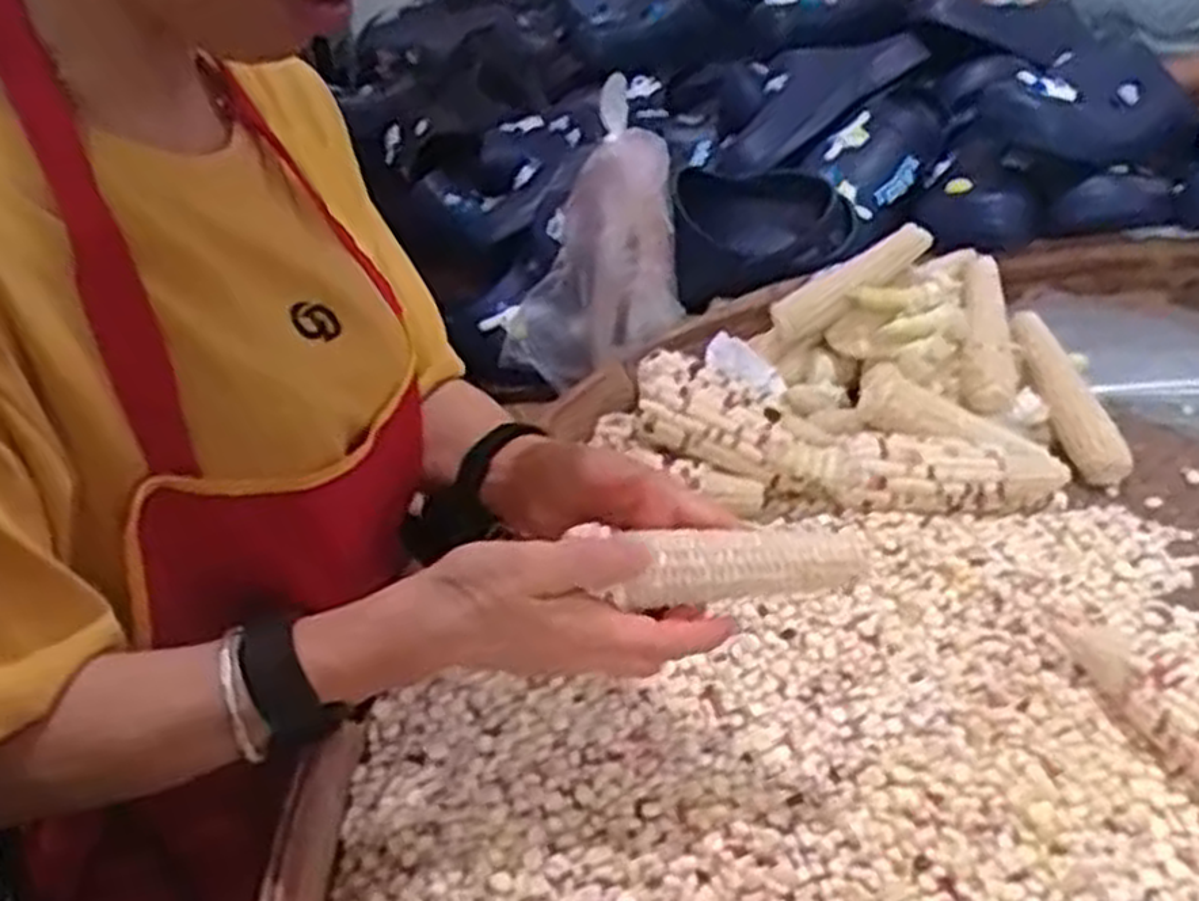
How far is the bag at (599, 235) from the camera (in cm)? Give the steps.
Edges: (623, 76), (503, 365)
Actual size ~ 27.2 cm
Size in pixels = sqrt((623 - 503)**2 + (365 - 76)**2) = 313 px
Focal length ~ 1080 px
Depth = focal length * actual size / size in pixels = 1080 * 27.2 / 313 = 93.9 cm
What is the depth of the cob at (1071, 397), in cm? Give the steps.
Edges: (1010, 318), (1119, 483)
Actual size ~ 15.4 cm
Size in pixels = sqrt((1119 - 1010)**2 + (483 - 318)**2) = 198 px
Depth = focal length * actual size / size in pixels = 1080 * 15.4 / 198 = 84.0 cm
